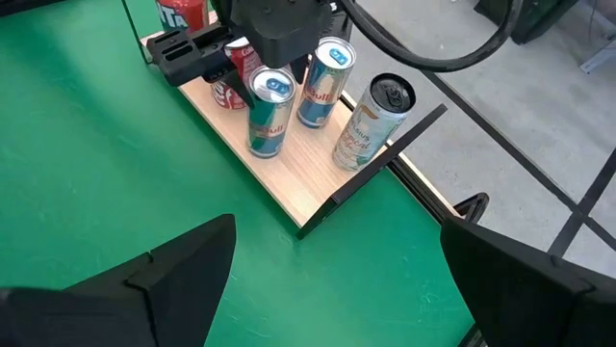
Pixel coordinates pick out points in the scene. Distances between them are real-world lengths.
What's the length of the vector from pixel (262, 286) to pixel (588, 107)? around 2.697 metres
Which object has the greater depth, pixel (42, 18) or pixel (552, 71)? pixel (552, 71)
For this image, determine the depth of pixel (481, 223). around 1.508 metres
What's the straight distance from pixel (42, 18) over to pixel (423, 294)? around 0.761 metres
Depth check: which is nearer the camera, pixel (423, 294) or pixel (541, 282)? pixel (541, 282)
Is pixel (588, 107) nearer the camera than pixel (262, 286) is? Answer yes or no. no
